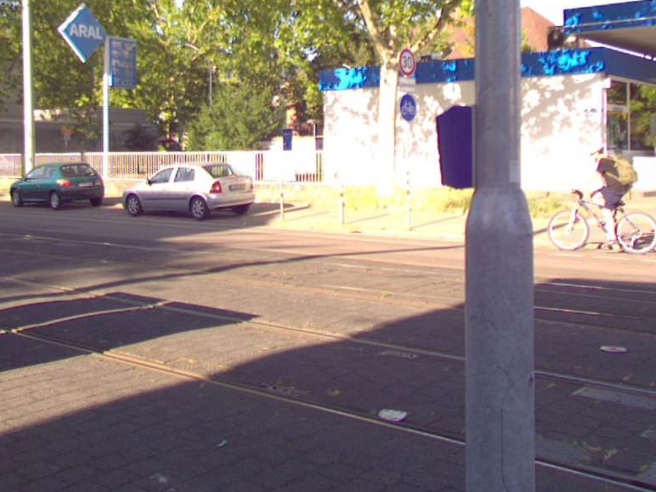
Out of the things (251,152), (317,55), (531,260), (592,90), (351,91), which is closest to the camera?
(531,260)

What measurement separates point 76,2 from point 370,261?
2659 cm

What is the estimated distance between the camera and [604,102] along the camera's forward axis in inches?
911

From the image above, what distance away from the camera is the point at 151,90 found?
60463mm

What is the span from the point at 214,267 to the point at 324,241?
517 centimetres

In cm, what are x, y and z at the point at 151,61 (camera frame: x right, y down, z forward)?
(-1288, -1304, 5955)

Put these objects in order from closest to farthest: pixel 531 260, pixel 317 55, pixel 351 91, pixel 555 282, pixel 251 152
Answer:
pixel 555 282 → pixel 531 260 → pixel 351 91 → pixel 251 152 → pixel 317 55

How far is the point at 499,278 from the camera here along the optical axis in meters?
9.55

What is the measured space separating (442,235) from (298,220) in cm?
465

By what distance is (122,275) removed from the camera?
380 inches

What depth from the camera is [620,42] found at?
83.6ft

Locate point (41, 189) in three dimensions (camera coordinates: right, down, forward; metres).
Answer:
(-9.03, -1.71, 25.87)

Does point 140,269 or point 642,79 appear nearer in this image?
point 140,269

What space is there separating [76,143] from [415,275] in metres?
47.0

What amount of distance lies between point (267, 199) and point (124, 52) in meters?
10.1

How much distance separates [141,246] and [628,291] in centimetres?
717

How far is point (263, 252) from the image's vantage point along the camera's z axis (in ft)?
39.6

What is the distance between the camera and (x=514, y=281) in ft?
30.5

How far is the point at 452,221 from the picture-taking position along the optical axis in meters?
19.0

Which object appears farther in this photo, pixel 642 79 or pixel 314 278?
pixel 642 79

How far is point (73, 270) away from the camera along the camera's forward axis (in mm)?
9987

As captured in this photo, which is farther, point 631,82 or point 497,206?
point 631,82

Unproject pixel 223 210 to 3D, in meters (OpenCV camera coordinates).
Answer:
(-2.67, -0.87, 21.15)
